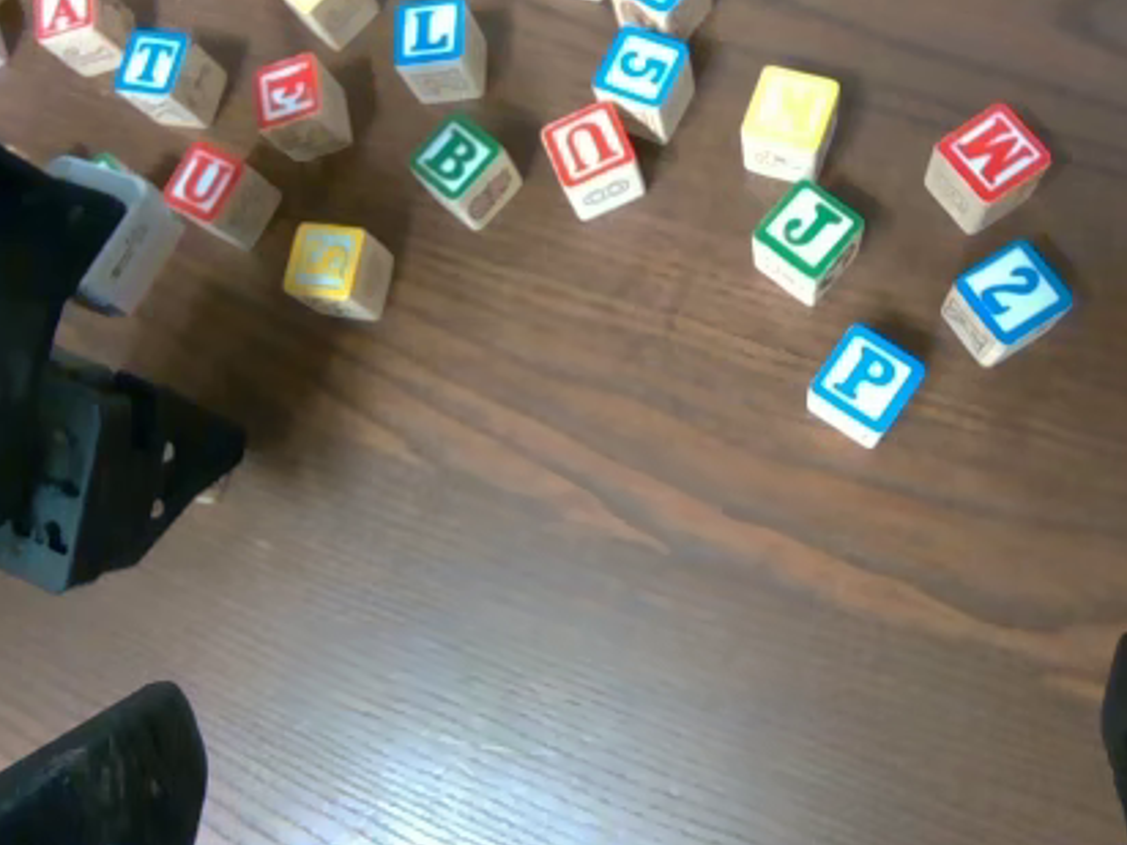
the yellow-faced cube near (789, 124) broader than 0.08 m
no
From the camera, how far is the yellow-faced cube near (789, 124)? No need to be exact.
33 cm
